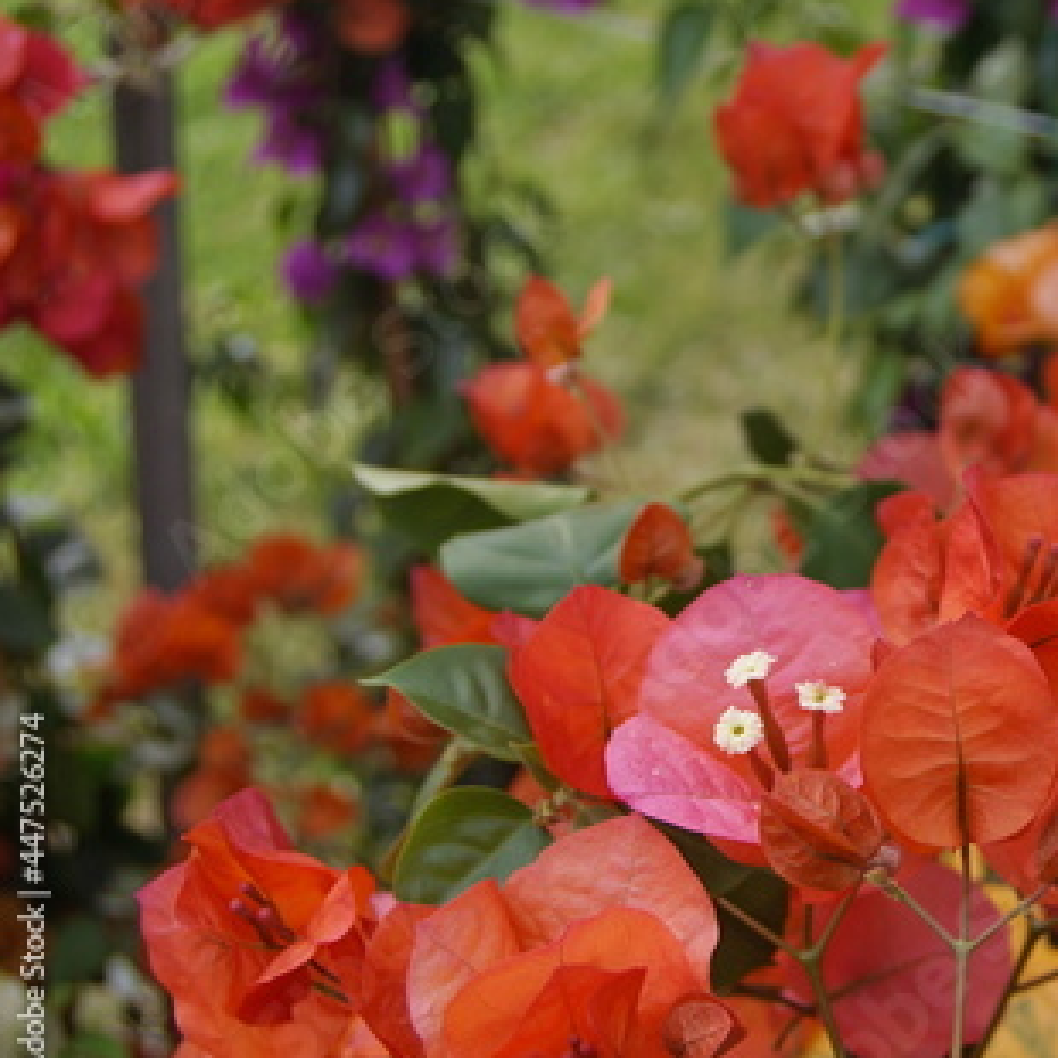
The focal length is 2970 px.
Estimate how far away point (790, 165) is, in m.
0.88
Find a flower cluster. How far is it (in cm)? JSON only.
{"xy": [325, 138], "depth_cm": 133.8}
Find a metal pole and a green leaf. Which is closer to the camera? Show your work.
Metal pole: at (162, 332), depth ≈ 130.2 cm
Green leaf: at (459, 503), depth ≈ 78.7 cm
Depths: 78.7 < 130.2
Closer to the camera: green leaf
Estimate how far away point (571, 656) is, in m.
0.68
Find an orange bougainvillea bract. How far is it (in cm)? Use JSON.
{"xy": [796, 124], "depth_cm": 87.7}
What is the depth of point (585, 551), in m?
0.74
